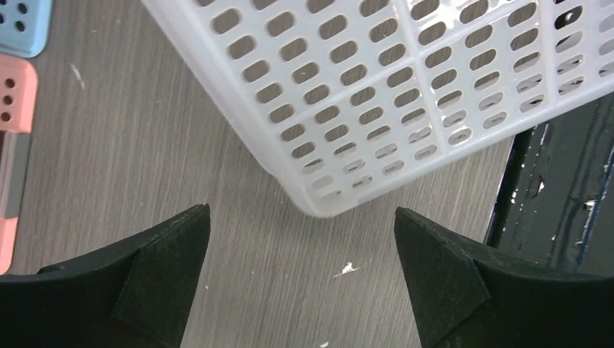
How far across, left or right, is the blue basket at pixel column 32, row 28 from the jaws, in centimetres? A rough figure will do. 24 centimetres left.
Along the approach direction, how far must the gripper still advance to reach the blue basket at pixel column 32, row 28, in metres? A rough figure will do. 0.19 metres.
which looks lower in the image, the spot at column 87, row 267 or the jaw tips The spot at column 87, row 267.
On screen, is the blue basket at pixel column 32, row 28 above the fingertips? Yes.
